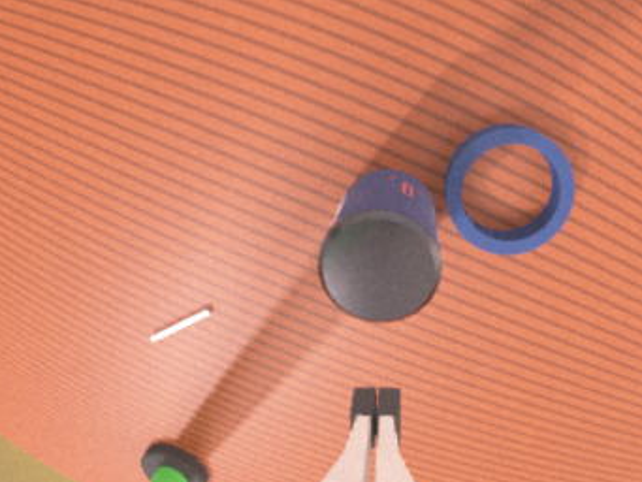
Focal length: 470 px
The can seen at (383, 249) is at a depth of 26.5 cm.
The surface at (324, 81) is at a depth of 34.2 cm.
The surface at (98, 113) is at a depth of 38.5 cm.
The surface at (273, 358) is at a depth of 44.7 cm.
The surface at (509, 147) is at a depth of 33.4 cm.
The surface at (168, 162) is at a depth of 39.0 cm.
